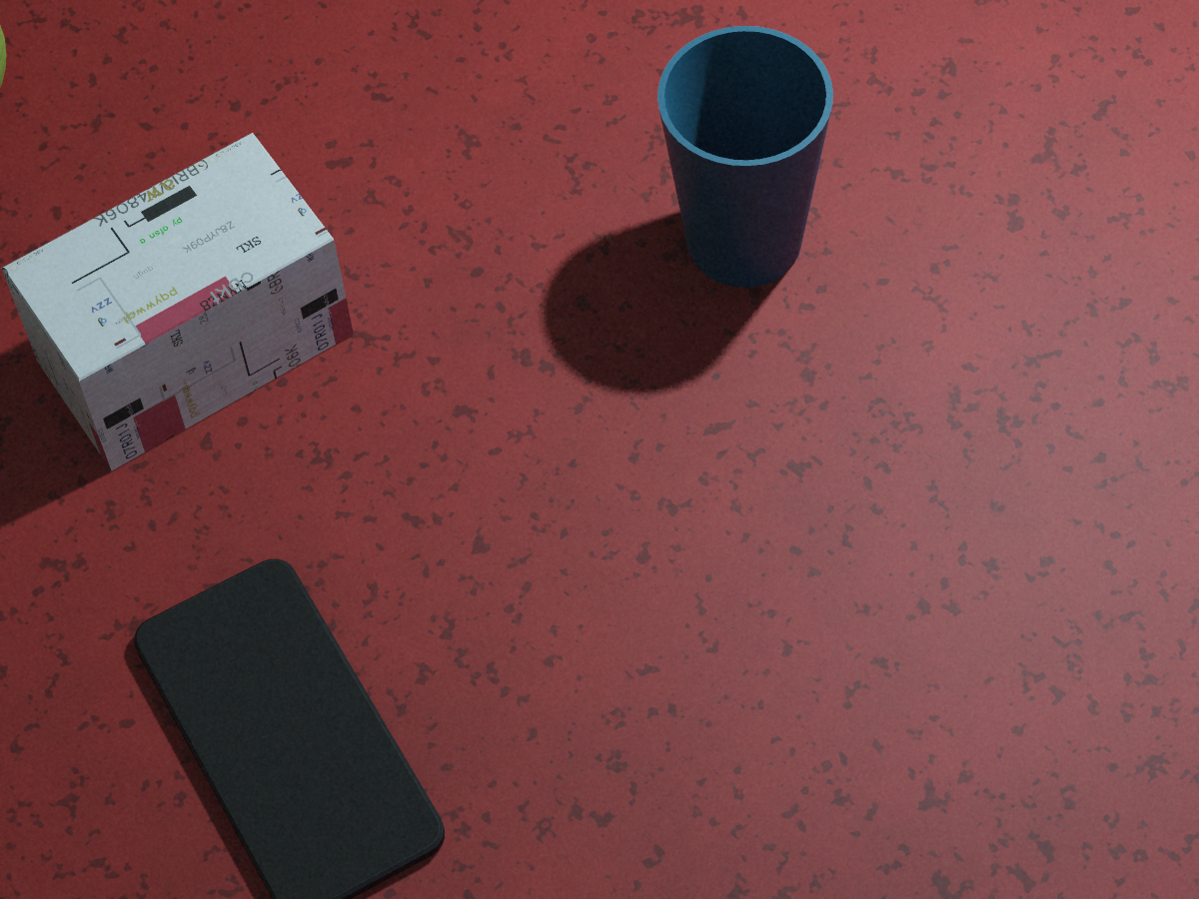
Prompt: Need depth of the box @ <181, 300> from the camera. Report lengths in centimetres. A rough figure will do. Spell it out.
Response: One hundred twenty-six centimetres

Prompt: What distance is there between the box @ <181, 300> and the phone @ <288, 737>? Report lengths in centimetres. A rough figure will do. Spell it out.
Response: Twenty centimetres

Prompt: At what distance from the camera does the phone @ <288, 737> appear? Report lengths in centimetres. A rough figure will do. Spell it out.
Response: One hundred twenty-two centimetres

Prompt: What depth does the camera see the cup @ <744, 119> at? Report lengths in centimetres. A rough figure will do. Spell it out.
Response: One hundred thirty-two centimetres

Prompt: Determine the distance from the cup @ <744, 119> to the spot at <929, 884>. Report lengths in centimetres. A rough figure will do. Spell it out.
Response: Thirty-six centimetres

Prompt: camera to the spot at <185, 319> distance pls
Report lengths in centimetres. A rough figure will do. Spell it out.
Response: One hundred twenty-five centimetres

Prompt: Distance of the spot at <206, 497> from the lens? Report lengths in centimetres. A rough figure will do. Spell it out.
Response: One hundred thirty centimetres

